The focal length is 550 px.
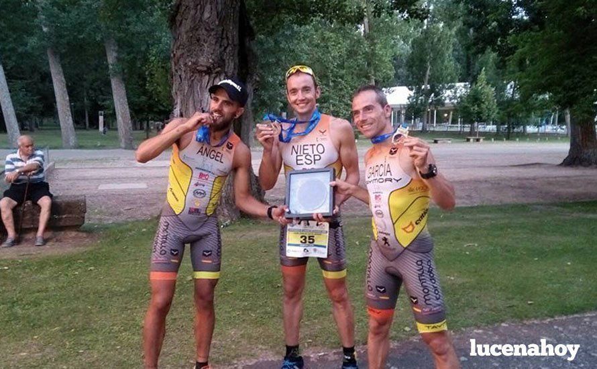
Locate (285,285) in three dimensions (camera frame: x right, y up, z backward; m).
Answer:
(-0.09, -0.73, -3.92)

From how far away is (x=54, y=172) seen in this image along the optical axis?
19219 millimetres

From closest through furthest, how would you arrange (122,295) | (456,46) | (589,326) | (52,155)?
(589,326)
(122,295)
(52,155)
(456,46)

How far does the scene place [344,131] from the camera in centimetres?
381

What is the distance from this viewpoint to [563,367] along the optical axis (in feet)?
13.1

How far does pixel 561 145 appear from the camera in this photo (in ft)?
135

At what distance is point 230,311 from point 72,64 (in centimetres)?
4830

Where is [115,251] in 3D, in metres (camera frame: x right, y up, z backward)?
(-2.60, -0.95, -7.76)

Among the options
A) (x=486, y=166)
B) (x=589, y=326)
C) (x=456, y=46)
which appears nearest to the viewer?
(x=589, y=326)

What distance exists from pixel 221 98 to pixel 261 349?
2.04m

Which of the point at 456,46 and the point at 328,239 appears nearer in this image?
the point at 328,239

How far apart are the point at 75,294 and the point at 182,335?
1.74 m

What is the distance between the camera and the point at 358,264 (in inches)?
272

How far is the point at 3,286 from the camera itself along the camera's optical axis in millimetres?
6012

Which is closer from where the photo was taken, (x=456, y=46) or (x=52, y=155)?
(x=52, y=155)

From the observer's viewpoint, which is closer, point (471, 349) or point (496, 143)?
point (471, 349)

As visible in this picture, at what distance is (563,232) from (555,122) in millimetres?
70240

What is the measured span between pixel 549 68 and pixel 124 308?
9.81 metres

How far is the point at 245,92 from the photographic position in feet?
12.0

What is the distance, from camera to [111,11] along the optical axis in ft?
50.6

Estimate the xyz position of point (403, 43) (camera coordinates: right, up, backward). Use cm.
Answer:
(1200, 1607, -6241)

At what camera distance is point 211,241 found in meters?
3.70

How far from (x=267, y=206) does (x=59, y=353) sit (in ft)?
6.71
